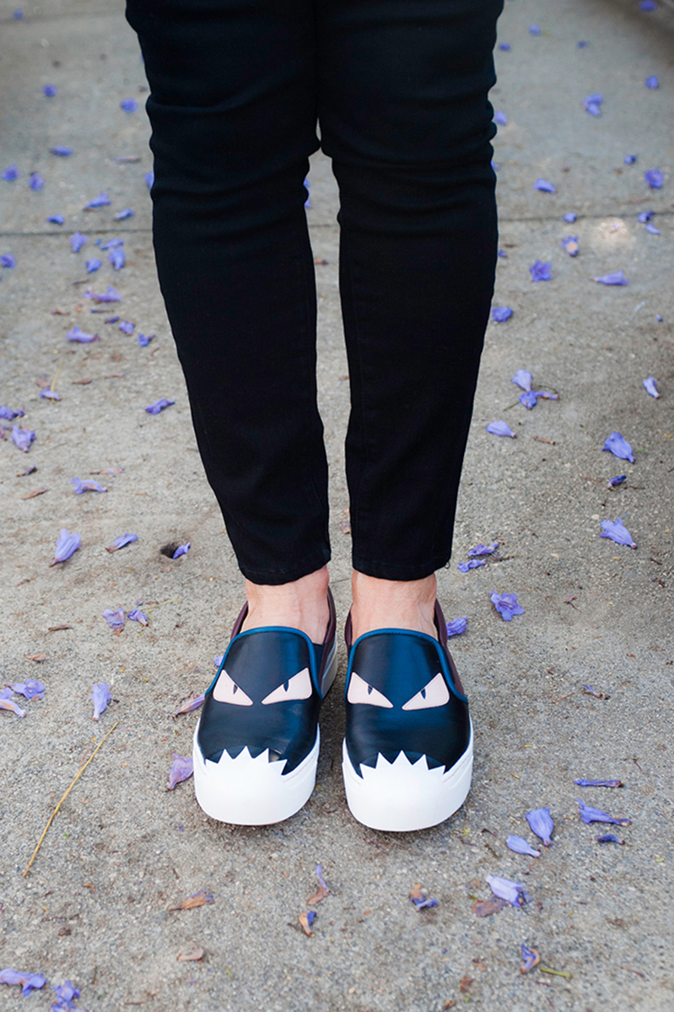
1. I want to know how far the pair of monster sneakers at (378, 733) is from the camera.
Its depth is about 43.3 in.
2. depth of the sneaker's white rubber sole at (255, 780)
I'd say 42.4 in.
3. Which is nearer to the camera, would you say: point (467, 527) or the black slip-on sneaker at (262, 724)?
The closer one is the black slip-on sneaker at (262, 724).
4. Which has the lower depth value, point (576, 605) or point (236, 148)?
Looks like point (236, 148).
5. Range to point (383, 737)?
Somewhere near 43.2 in.
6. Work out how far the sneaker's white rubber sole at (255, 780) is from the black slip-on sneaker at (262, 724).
My estimate is 2.0 in.
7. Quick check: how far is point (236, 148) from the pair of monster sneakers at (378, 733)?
They're about 19.2 in apart.
